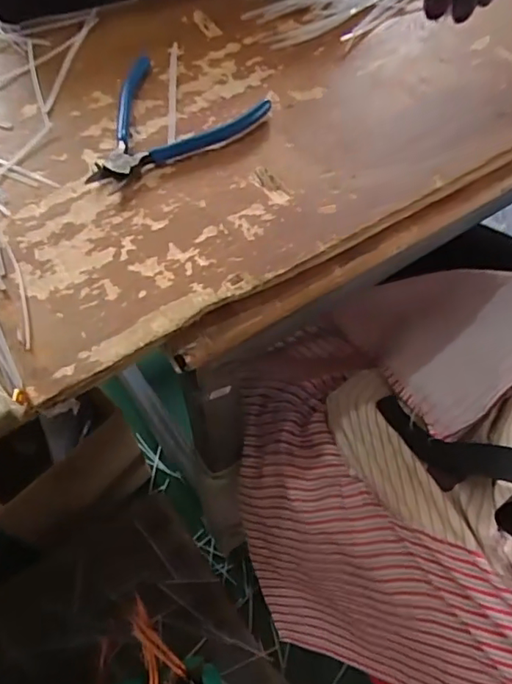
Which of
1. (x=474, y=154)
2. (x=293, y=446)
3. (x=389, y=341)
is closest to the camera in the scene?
(x=474, y=154)

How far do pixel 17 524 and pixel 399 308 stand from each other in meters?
0.621

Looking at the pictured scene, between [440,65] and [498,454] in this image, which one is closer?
[498,454]

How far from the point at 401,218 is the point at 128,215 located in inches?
7.71

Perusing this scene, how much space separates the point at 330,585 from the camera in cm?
46.9

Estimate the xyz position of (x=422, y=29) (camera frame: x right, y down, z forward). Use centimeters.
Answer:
(14.0, -25.6, 51.8)

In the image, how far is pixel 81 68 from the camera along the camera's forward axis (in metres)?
0.495

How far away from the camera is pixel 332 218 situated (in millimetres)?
401

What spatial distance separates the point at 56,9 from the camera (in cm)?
52.7

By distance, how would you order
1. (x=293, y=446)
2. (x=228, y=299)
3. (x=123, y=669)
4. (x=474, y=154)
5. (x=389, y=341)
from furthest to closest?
(x=123, y=669) > (x=389, y=341) > (x=293, y=446) > (x=474, y=154) > (x=228, y=299)

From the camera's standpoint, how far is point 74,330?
0.346 m

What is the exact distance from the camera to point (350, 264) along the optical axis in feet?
1.303

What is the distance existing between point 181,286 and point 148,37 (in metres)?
0.272

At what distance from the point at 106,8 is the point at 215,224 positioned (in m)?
0.278

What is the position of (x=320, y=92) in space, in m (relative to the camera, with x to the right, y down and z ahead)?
(0.050, -0.190, 0.474)

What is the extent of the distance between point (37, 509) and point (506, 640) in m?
0.682

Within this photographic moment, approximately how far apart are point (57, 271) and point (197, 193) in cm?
11.6

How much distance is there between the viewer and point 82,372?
0.328 metres

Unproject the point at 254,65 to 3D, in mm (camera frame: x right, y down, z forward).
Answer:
(-3, -222, 497)

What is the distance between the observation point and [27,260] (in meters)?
0.376

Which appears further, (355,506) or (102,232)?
(355,506)

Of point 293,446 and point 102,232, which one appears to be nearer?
point 102,232

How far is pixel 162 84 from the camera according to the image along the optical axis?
48.5cm
